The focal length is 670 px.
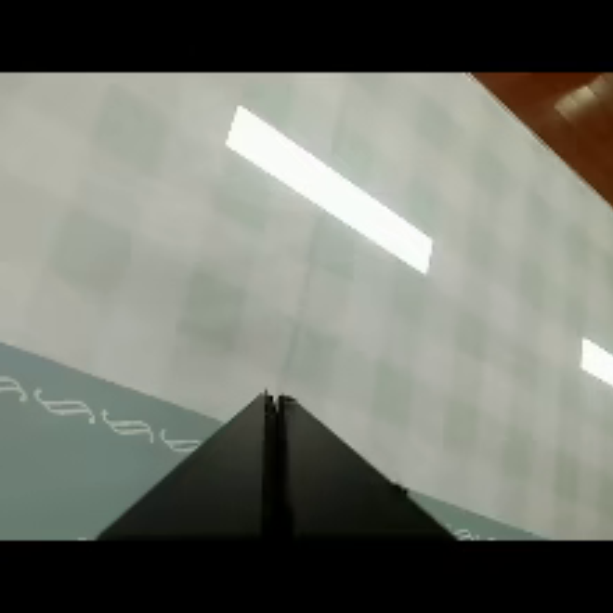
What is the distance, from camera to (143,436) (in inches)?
13.29

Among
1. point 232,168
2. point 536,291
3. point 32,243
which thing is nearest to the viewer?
point 32,243

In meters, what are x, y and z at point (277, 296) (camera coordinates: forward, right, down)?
(0.414, -0.018, -0.006)

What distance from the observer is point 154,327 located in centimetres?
35.3

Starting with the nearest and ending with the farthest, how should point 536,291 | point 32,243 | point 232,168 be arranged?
point 32,243 < point 232,168 < point 536,291

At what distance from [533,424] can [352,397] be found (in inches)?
8.52

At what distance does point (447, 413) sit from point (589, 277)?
285 millimetres

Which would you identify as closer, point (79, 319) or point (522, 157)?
point (79, 319)

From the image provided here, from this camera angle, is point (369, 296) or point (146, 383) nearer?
point (146, 383)

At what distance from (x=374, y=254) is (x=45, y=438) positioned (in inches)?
10.34

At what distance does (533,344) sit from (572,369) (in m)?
0.07

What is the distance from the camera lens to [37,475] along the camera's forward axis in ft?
0.98

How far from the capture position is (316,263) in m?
0.44

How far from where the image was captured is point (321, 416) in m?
0.42

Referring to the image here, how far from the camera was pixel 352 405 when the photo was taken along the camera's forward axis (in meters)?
0.44

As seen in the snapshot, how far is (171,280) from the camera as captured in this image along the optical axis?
0.37m

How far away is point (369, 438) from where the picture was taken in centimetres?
44.3

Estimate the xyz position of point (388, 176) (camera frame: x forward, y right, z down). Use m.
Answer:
(0.508, 0.062, -0.098)

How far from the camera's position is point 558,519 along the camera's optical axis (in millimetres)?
575

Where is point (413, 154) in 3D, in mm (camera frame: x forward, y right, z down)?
(534, 85, -120)

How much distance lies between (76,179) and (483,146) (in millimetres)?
389

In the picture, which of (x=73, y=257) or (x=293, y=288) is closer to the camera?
(x=73, y=257)

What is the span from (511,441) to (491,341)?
0.08 m
